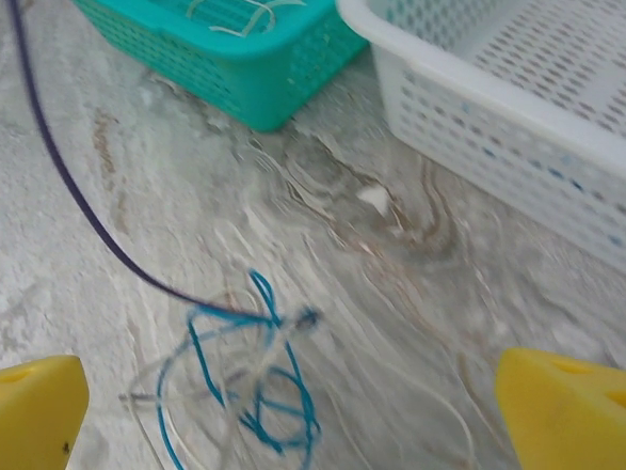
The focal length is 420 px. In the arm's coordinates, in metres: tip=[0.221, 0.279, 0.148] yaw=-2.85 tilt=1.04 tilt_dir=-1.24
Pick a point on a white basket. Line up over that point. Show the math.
White basket: at (499, 52)
Spot straight below the gripper: (310, 436)
Error right in the image ~ 0.161 m
Error up in the image ~ 0.259 m
Image right, in the arm's axes = (cos(yaw), sin(yaw)) = (cos(-2.85), sin(-2.85)) = (-0.958, -0.287)
Image up, in the arm's axes = (-sin(yaw), cos(yaw)) = (0.287, -0.958)
Move = error right * image right + error up * image up = 0.161 * (-0.958, -0.287) + 0.259 * (0.287, -0.958) = (-0.080, -0.294) m
Goal = tip + move = (0.221, 0.279) + (-0.080, -0.294) = (0.141, -0.015) m
Distance to move = sqrt((-0.080)**2 + (-0.294)**2) = 0.305 m
Lined up before moving (within 0.02 m)? 0.305 >= 0.02, so no
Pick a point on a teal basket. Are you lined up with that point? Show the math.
Teal basket: at (153, 5)
Spot straight below the gripper: (310, 436)
Error right in the image ~ -0.069 m
Error up in the image ~ 0.191 m
Image right, in the arm's axes = (cos(yaw), sin(yaw)) = (cos(-2.85), sin(-2.85)) = (-0.958, -0.287)
Image up, in the arm's axes = (-sin(yaw), cos(yaw)) = (0.287, -0.958)
Move = error right * image right + error up * image up = -0.069 * (-0.958, -0.287) + 0.191 * (0.287, -0.958) = (0.121, -0.163) m
Goal = tip + move = (0.221, 0.279) + (0.121, -0.163) = (0.342, 0.116) m
Distance to move = sqrt(0.121**2 + (-0.163)**2) = 0.203 m
Lined up (within 0.02 m)? 0.203 >= 0.02, so no
